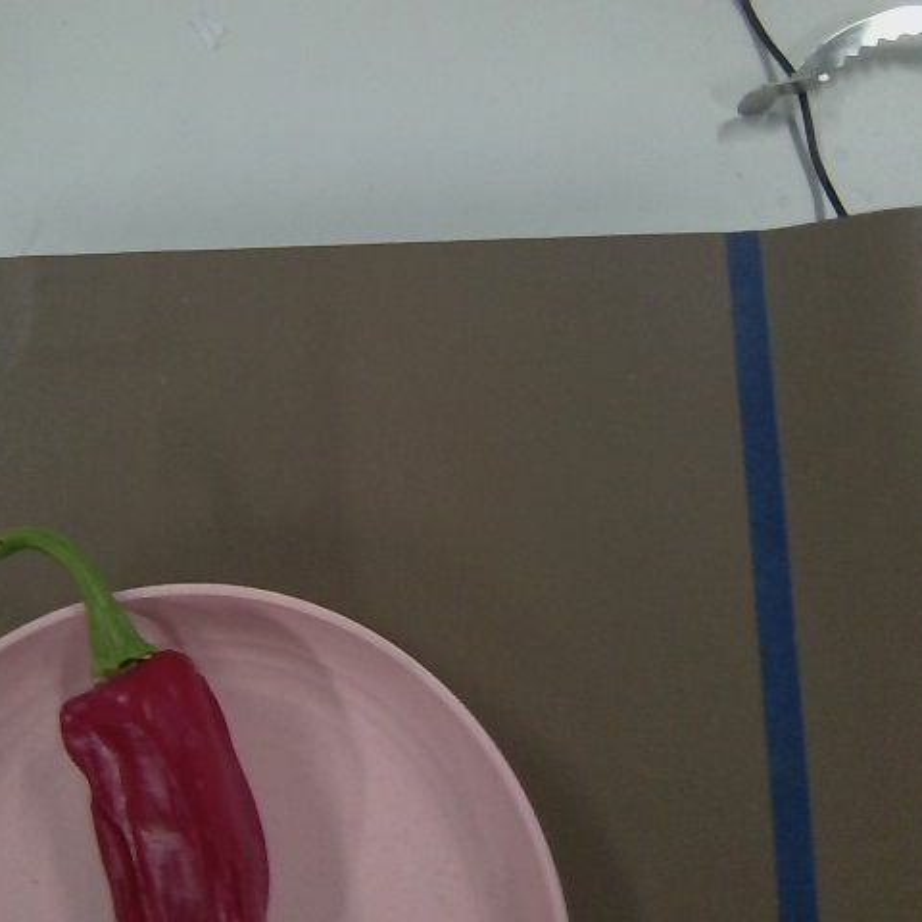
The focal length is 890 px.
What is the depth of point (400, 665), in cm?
23.7
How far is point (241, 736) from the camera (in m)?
0.258
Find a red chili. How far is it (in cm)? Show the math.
Location: (145, 734)
Edge pixels: (66, 748), (213, 698)
Size in pixels = sqrt((213 - 66)**2 + (748 - 698)**2) = 155 px
Actual size ~ 3.8 cm
Distance from the camera = focal length * actual size / size in pixels = 890 * 3.8 / 155 = 21.8 cm
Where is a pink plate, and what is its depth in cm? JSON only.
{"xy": [396, 815], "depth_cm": 24.7}
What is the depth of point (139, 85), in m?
0.440
